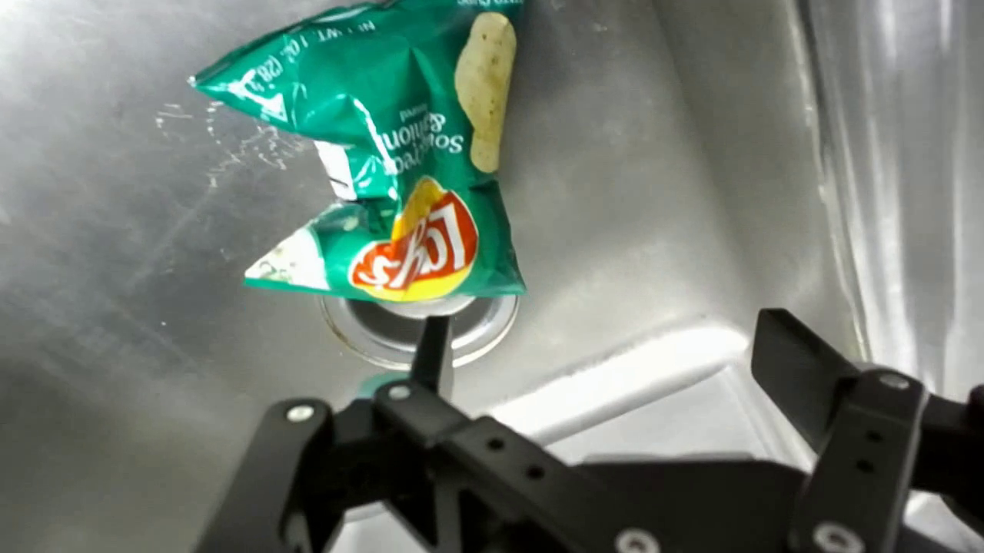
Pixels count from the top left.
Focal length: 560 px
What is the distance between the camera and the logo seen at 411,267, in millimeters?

219

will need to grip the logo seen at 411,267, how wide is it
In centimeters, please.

5.0

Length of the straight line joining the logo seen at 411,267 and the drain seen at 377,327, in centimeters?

14.7

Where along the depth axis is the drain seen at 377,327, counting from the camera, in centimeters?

35.5

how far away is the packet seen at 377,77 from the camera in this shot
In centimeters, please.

18.1

